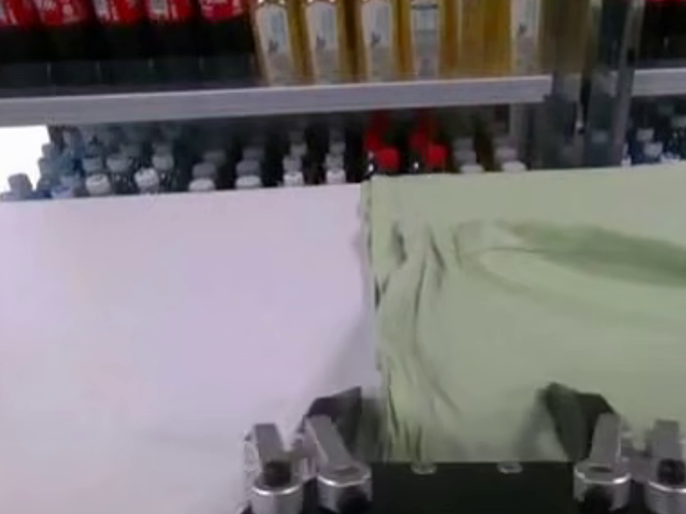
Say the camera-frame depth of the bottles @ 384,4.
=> 840 mm or so.
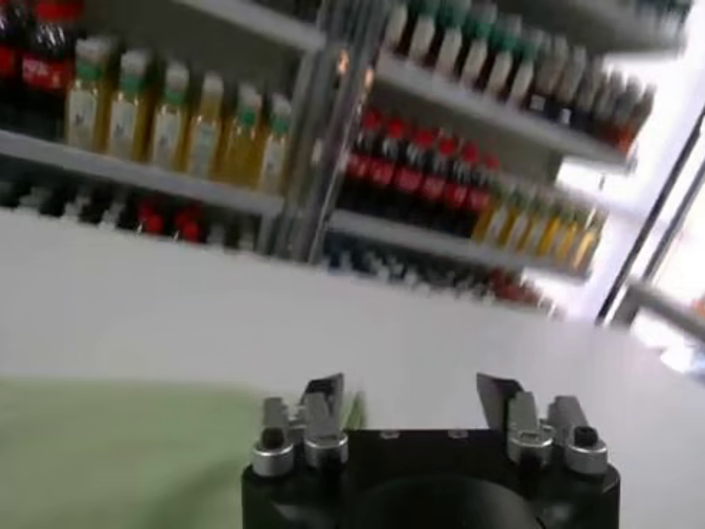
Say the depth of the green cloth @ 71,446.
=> 257 mm or so.
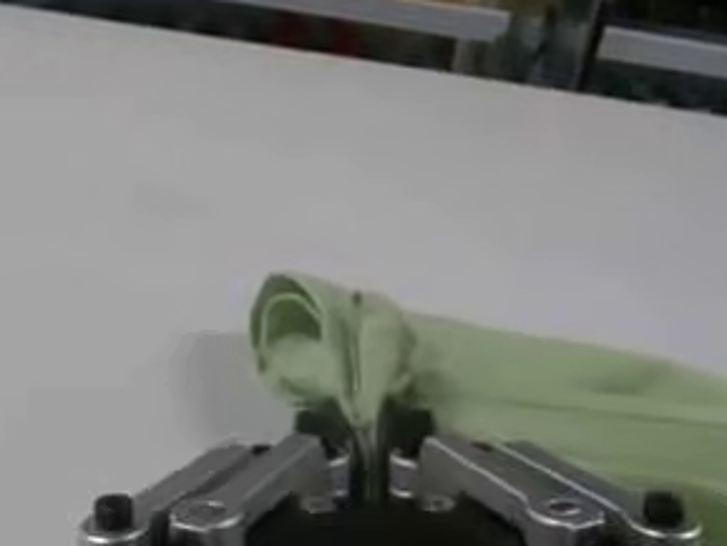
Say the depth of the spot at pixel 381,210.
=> 364 mm or so.
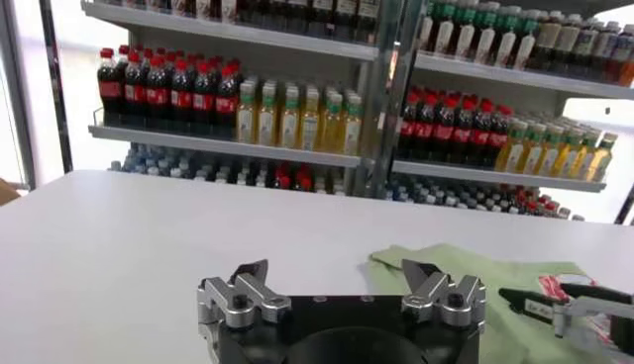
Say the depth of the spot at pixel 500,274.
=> 444 mm or so.
